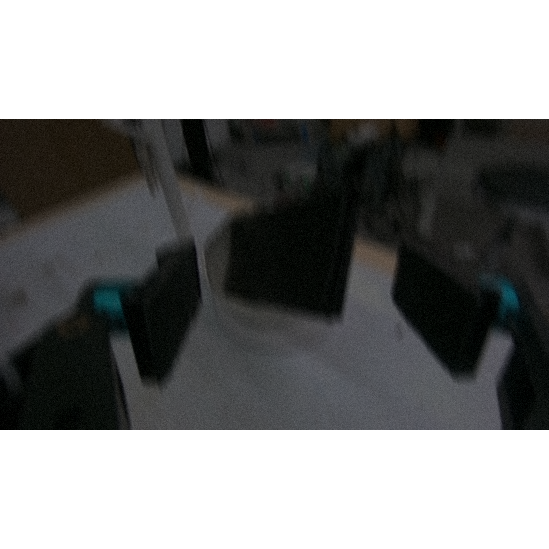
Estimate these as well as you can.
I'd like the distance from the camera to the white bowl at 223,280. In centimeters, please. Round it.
32 cm
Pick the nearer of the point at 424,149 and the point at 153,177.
The point at 153,177
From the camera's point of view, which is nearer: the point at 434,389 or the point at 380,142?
The point at 434,389
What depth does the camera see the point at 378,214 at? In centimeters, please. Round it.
165 cm
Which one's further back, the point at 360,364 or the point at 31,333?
The point at 31,333
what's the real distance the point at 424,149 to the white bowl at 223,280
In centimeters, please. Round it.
262 cm
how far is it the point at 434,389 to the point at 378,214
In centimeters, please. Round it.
152 cm
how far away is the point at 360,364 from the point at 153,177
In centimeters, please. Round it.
31 cm
